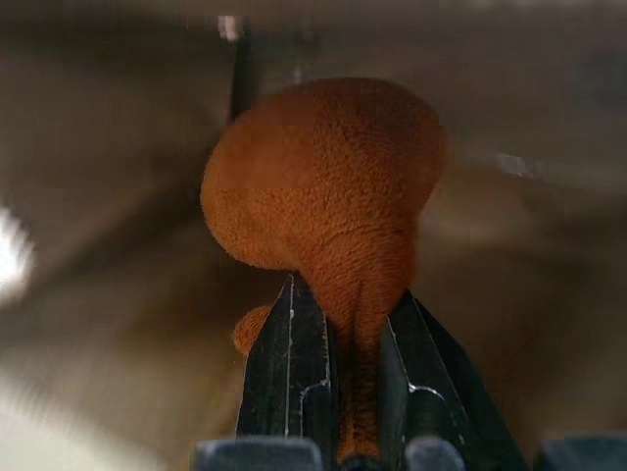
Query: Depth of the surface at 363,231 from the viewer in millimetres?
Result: About 70 millimeters
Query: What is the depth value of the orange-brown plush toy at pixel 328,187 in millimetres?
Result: About 73 millimeters
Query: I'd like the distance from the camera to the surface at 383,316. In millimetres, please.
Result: About 70 millimeters
